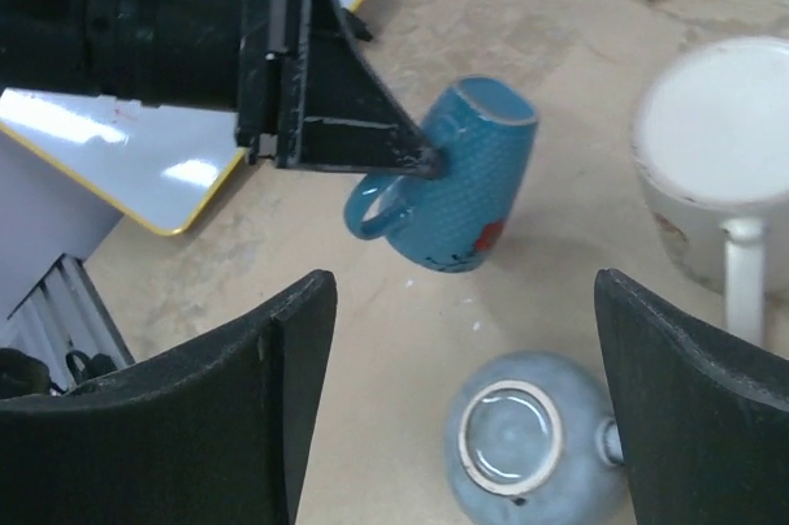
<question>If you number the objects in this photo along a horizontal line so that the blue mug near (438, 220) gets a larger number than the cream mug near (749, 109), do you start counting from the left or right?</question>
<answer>Right</answer>
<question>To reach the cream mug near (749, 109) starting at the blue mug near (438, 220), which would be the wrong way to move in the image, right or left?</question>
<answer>Left</answer>
